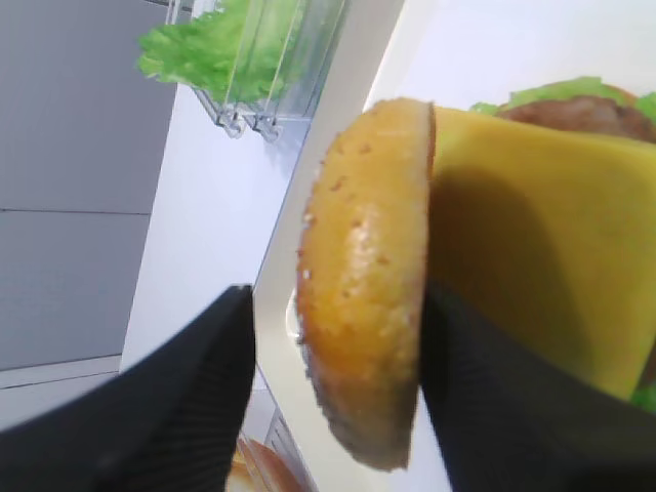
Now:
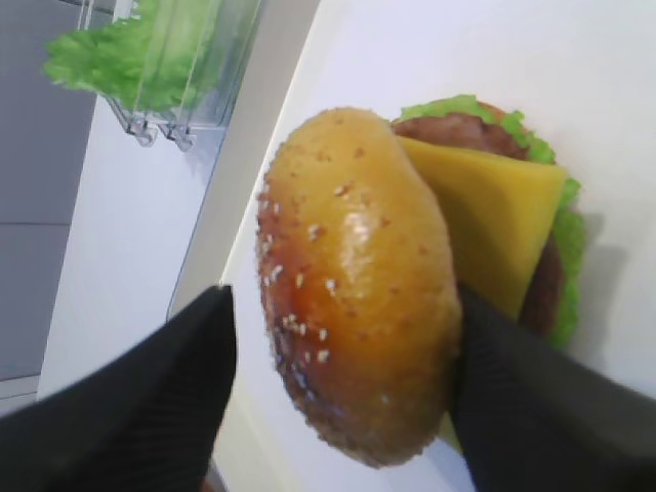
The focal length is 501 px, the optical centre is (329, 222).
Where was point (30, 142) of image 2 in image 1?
[114, 137]
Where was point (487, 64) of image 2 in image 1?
[608, 42]
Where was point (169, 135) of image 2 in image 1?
[255, 127]
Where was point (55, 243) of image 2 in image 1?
[136, 232]
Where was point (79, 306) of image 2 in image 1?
[161, 293]
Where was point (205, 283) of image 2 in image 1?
[286, 274]
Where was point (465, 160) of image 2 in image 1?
[599, 147]
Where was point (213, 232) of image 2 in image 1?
[295, 223]
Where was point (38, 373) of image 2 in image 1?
[120, 354]
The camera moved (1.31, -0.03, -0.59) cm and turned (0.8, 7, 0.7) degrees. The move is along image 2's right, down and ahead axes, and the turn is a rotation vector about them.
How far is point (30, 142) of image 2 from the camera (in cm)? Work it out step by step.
In image 1: (114, 137)
Lens distortion: small
Without the rotation = (114, 137) rotated by (-0.8, -7, -0.7) degrees = (37, 142)
Disparity in x = 37 - 30 = 7 px, too small to triangulate
Estimated depth ≈ 81.7 cm
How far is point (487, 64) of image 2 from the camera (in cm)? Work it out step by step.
In image 1: (608, 42)
Lens distortion: small
Without the rotation = (608, 42) rotated by (-0.8, -7, -0.7) degrees = (529, 57)
Disparity in x = 529 - 487 = 42 px
Pixels from centre = 529 - 329 = 200 px
Depth = (focal length · move right - pixels from centre · move ahead) / disparity = (501 · 1.31 - 200 · (-0.59)) / 42 = (656.31 - (-118)) / 42 = 774.31 / 42 = 18.4 cm
